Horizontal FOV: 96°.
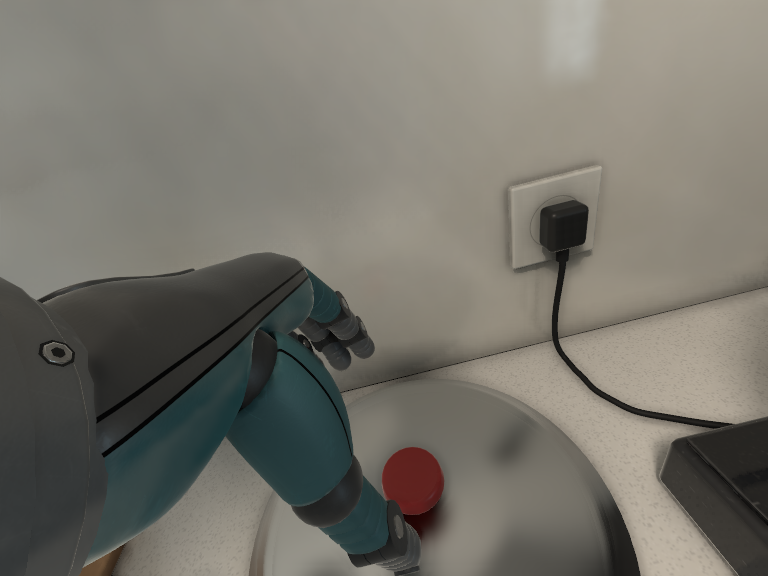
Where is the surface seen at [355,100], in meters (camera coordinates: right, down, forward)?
(-0.022, -0.143, 0.264)

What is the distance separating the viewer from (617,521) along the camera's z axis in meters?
0.243

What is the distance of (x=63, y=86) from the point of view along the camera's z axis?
0.784ft

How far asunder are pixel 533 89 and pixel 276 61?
7.78 inches

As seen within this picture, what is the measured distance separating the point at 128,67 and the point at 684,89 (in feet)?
1.410

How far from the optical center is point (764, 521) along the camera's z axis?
0.626ft

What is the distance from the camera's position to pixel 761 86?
295mm

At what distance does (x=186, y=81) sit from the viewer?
0.806 feet

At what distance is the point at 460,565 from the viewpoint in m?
0.221

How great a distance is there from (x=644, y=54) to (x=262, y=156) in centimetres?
31.2

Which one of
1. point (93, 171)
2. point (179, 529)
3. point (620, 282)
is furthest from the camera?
point (620, 282)

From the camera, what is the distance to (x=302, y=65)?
0.249 m

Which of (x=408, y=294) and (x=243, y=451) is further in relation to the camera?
(x=408, y=294)

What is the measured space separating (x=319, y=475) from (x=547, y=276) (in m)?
0.343

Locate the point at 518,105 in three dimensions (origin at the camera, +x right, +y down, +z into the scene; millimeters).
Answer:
(109, -148, 280)

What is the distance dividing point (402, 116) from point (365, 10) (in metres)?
0.071

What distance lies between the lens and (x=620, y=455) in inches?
11.53

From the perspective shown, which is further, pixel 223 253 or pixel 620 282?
pixel 620 282

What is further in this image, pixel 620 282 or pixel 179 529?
pixel 620 282

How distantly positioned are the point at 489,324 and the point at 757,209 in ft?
0.969

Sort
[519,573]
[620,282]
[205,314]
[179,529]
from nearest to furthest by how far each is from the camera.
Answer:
[205,314] → [519,573] → [179,529] → [620,282]

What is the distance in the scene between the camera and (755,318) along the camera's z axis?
380 millimetres

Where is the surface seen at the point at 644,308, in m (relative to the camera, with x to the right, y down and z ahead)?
(0.308, 0.024, 0.409)
